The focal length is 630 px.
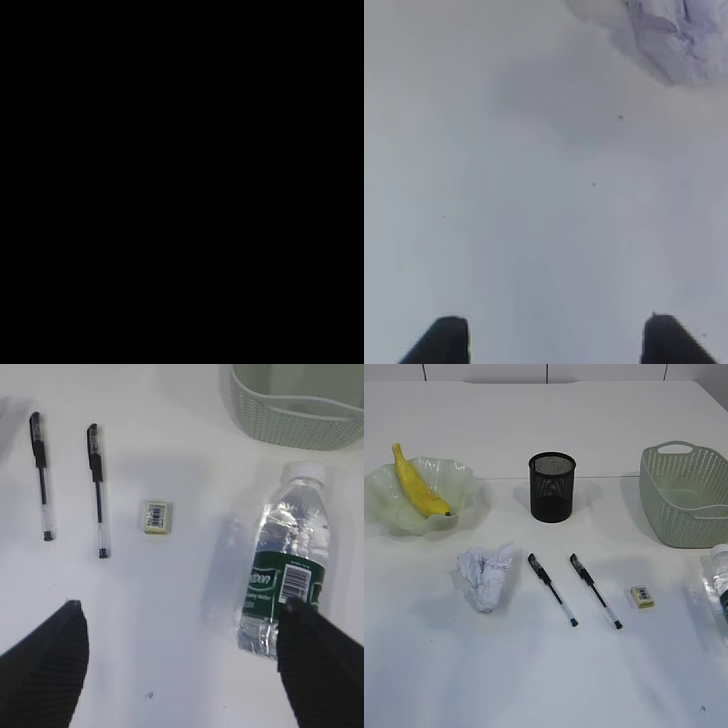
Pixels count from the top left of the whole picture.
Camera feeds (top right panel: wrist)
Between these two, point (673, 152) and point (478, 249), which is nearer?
point (478, 249)

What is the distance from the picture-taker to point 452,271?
31.9cm

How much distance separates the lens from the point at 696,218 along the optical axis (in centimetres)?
34.5

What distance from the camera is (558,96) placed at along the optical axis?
0.340 m

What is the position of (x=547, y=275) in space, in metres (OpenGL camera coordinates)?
(0.001, -0.048, -0.327)

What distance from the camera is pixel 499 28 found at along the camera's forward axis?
13.33 inches

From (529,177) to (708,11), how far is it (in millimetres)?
120

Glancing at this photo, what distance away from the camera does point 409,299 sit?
12.35 inches

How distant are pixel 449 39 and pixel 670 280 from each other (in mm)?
174

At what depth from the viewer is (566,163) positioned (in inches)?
13.22

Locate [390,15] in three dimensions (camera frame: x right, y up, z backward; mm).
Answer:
(-81, 86, -330)

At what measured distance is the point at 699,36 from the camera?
1.023 ft

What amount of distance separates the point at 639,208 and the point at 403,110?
134 mm

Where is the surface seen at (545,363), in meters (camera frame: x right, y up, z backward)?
(0.000, -0.093, -0.321)

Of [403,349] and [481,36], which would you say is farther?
[481,36]

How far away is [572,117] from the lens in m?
0.340

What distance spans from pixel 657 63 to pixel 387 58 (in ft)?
0.475

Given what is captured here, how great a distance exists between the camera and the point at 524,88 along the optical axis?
33.7 centimetres

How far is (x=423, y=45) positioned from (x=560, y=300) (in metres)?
0.151

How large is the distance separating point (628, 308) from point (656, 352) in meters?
0.233

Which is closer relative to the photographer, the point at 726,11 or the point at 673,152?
the point at 726,11
